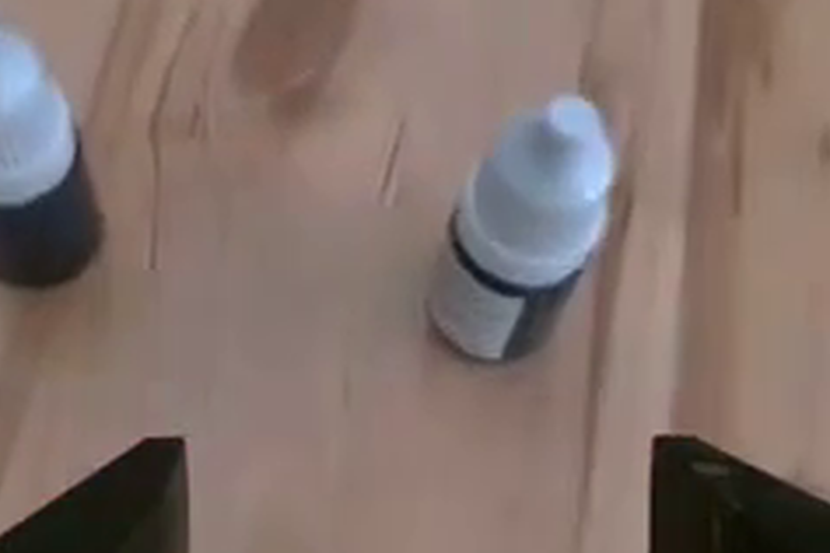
Set the gripper width for the small white-capped bottle at pixel (527, 229): how wide is it? Roughly is fine. Reply in plain English.
Maybe 0.02 m.

How far back from the lens is the small white-capped bottle at pixel (527, 229)? Roughly is fine. Reply in plain English.
It's roughly 0.14 m from the lens.

